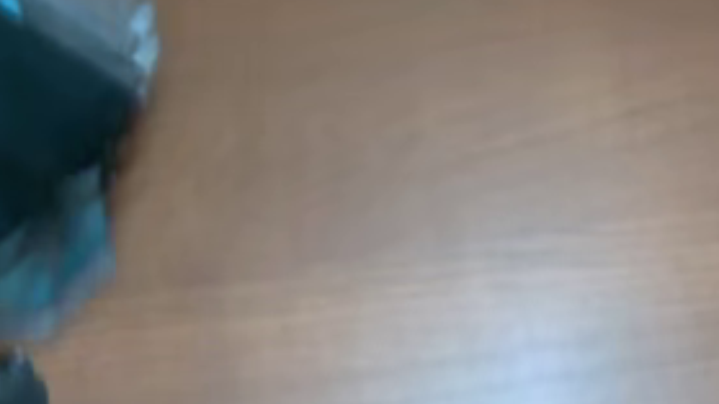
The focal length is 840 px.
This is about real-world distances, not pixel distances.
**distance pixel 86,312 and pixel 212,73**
My estimate is 19.8 centimeters.

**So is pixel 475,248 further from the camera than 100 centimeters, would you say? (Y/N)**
N

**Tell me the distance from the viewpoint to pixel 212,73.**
About 65.6 centimeters.

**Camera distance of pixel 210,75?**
65.5 centimeters, roughly.

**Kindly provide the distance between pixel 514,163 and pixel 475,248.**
It comes to 7.5 centimeters.

